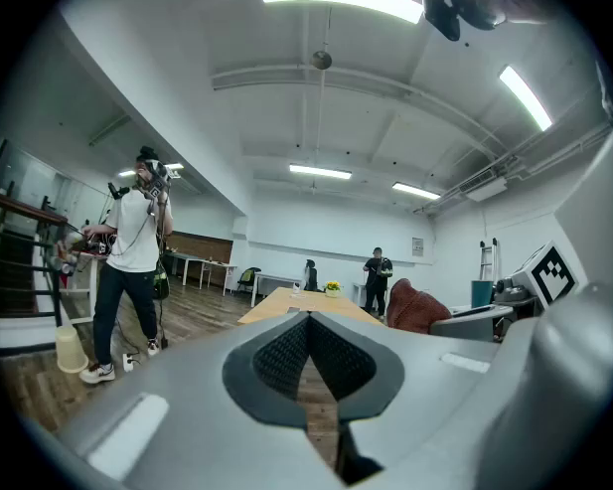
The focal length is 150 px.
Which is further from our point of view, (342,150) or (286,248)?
(286,248)

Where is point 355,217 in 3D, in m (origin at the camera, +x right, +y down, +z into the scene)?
(1.368, -0.780, 4.047)

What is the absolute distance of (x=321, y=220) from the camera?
13.255ft

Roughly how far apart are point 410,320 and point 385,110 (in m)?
2.903

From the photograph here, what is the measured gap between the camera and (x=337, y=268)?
3961 millimetres

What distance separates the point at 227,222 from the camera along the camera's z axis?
158.56 inches

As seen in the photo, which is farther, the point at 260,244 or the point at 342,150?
the point at 260,244

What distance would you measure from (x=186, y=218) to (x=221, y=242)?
1564 millimetres

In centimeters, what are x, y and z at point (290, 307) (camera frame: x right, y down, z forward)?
(-10.7, 42.1, 96.3)

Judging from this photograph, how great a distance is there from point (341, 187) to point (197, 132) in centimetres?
336.8

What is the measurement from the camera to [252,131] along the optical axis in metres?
2.460

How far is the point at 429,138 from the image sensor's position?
1.893 m

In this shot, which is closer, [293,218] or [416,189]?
[416,189]

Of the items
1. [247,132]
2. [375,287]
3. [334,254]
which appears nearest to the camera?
[247,132]

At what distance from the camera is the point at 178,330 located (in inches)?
52.66

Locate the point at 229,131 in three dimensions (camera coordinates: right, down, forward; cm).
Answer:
(-145.4, -213.5, 222.8)

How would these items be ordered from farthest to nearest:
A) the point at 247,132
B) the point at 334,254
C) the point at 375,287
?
the point at 334,254 > the point at 375,287 > the point at 247,132

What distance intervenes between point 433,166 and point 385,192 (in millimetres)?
1426

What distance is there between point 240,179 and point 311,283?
2.909 meters

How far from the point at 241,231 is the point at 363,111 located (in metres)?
3.718

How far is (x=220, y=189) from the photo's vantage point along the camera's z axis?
2.450 m

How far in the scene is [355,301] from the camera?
384.7cm

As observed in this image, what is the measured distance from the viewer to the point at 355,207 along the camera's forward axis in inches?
160.51
